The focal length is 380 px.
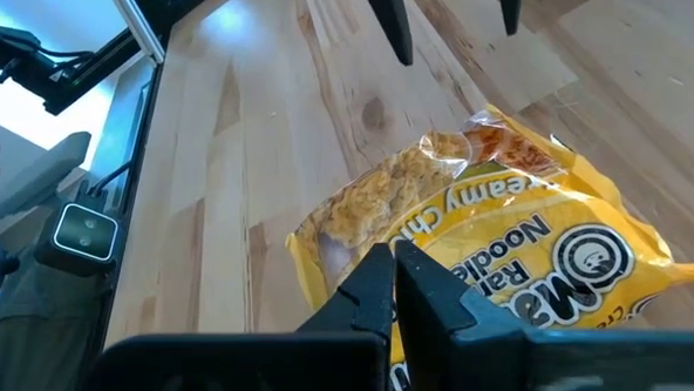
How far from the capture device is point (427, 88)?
249 mm

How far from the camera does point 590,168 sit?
0.14 meters

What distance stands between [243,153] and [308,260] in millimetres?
165

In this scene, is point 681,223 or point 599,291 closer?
point 599,291

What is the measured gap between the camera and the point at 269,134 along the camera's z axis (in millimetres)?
315

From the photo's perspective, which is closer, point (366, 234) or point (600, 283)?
point (600, 283)

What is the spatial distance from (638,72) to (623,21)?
3.9 cm

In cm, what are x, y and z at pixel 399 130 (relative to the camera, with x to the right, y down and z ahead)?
(3.3, -4.1, 24.2)

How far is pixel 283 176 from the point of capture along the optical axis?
0.28 m

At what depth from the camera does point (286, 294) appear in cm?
22.1

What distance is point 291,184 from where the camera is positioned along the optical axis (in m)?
0.27

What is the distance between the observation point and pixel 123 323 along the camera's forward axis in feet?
0.93

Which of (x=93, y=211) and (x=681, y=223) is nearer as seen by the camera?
(x=681, y=223)

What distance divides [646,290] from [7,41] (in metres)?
0.83

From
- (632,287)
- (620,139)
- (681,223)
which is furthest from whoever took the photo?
(620,139)

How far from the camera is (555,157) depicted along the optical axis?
15.2cm

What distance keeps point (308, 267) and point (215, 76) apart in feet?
1.06

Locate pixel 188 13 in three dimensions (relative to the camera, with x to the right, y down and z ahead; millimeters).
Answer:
(-254, -290, 607)

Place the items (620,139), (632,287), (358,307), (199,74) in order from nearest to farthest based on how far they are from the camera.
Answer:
(358,307), (632,287), (620,139), (199,74)

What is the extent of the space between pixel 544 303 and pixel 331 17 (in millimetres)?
327

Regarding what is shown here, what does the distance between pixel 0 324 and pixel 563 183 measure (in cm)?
53.2

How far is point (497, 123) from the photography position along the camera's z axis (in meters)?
0.17

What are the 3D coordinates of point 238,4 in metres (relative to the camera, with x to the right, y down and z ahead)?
(-0.147, -0.259, 0.514)
